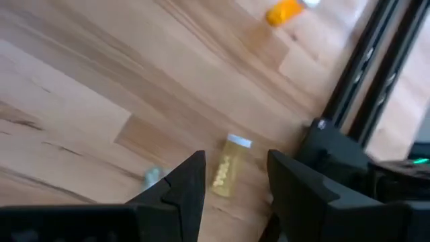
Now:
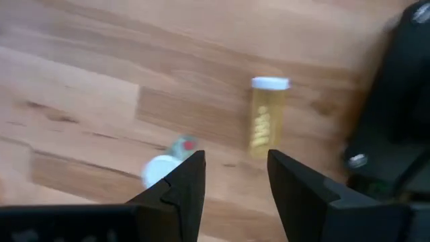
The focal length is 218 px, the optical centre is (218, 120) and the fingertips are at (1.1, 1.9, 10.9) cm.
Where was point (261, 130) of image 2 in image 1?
[221, 174]
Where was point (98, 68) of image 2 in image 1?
[90, 83]
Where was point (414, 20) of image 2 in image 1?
[319, 128]
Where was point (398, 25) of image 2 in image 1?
[311, 127]
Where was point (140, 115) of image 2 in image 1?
[121, 140]
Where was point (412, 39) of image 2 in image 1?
[317, 137]
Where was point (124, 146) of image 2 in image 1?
[89, 167]
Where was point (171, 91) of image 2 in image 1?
[159, 126]
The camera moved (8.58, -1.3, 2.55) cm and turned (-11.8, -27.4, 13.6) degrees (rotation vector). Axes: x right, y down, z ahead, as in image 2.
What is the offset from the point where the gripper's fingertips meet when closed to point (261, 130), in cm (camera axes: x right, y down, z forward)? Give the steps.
In image 1: (221, 174)
Lens distortion: small
Corrected for the turn = (221, 174) rotated by (11.8, 27.4, -13.6) degrees = (342, 116)
Shift in x = 342 − 261 = 81 px
Pixels from centre = 342 − 218 = 124 px
Depth = (focal length × move right − pixels from centre × move ahead) / shift = (218 × 8.58 − 124 × 2.55) / 81 = (1870.44 − 316.2) / 81 = 1554.24 / 81 = 19.2 cm
Right of the camera = (x − centre x) × depth / focal length = (261 − 218) × 19.2 / 218 = 3.8 cm
Down from the camera = (y − centre y) × depth / focal length = (130 − 120) × 19.2 / 218 = 0.9 cm
From the fingertips = (right, down, depth) − fingertips = (3.8, 0.9, 19.2) − (1.1, 1.9, 10.9) = (2.7, -1.0, 8.3) cm
Would the fingertips close on that exact spot? no
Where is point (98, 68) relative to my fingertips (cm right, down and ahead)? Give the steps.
In image 1: (90, 83)
Lens distortion: small
Corrected for the turn = (90, 83) rotated by (11.8, 27.4, -13.6) degrees = (194, 60)
Shift in x = 194 − 98 = 96 px
Pixels from centre = 194 − 218 = -24 px
Depth = (focal length × move right − pixels from centre × move ahead) / shift = (218 × 8.58 − (-24) × 2.55) / 96 = (1870.44 − (-61.2)) / 96 = 1931.64 / 96 = 20.1 cm
Right of the camera ≈ -11.2 cm
Down from the camera ≈ -4.9 cm
From the fingertips = (right, down, depth) − fingertips = (-11.2, -4.9, 20.1) − (1.1, 1.9, 10.9) = (-12.3, -6.8, 9.2) cm
Would the fingertips close on that exact spot? no
